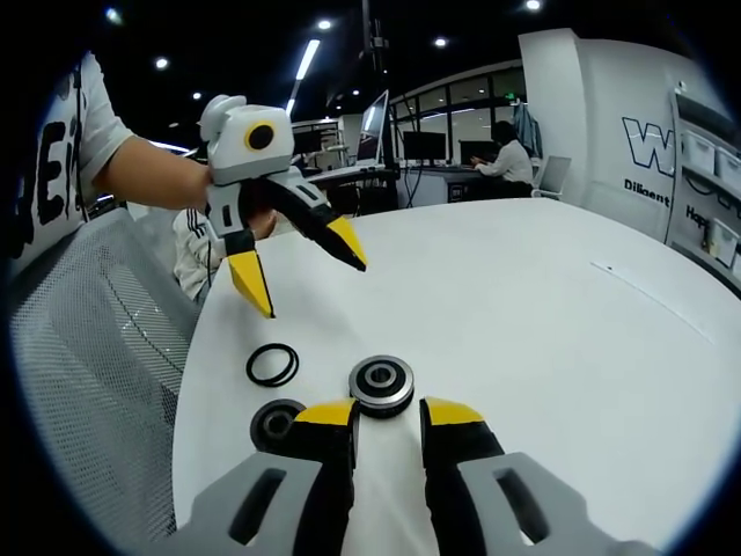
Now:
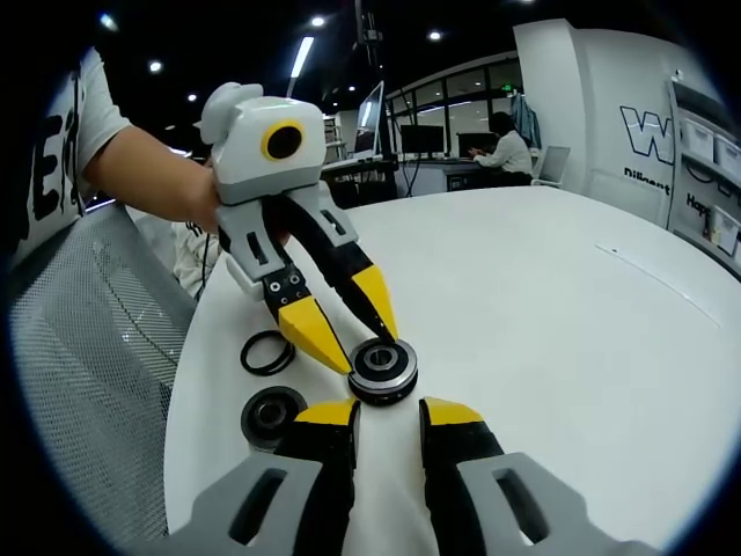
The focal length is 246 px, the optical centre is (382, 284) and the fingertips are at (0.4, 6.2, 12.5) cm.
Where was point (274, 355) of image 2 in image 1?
[280, 367]
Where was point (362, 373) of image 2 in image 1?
[363, 389]
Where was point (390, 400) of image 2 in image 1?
[388, 414]
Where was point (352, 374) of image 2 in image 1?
[353, 389]
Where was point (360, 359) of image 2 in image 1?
[361, 376]
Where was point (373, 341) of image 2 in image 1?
[373, 358]
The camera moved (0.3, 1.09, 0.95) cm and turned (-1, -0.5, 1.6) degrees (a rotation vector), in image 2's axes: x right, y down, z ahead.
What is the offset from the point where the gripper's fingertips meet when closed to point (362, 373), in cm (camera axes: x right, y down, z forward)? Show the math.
In image 1: (363, 389)
Lens distortion: too large to triangulate
Depth by eye: about 13.2 cm
Right of the camera: about -1.1 cm
Down from the camera: about 5.0 cm
From the fingertips = (right, down, depth) - fingertips = (-1.1, 5.0, 13.2) - (0.4, 6.2, 12.5) = (-1.5, -1.2, 0.7) cm
Would closing now pinch that exact spot? maybe
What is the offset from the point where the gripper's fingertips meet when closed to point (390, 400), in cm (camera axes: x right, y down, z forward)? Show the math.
In image 1: (388, 414)
Lens distortion: small
Corrected for the turn = (388, 414) rotated by (1, 0.5, -1.6) degrees = (394, 408)
Disparity in y = 408 - 400 = 8 px, too small to triangulate
Depth by eye: about 12.6 cm
Right of the camera: about 0.4 cm
Down from the camera: about 6.4 cm
From the fingertips = (right, down, depth) - fingertips = (0.4, 6.4, 12.6) - (0.4, 6.2, 12.5) = (0.0, 0.2, 0.1) cm
Would closing now pinch that exact spot? yes
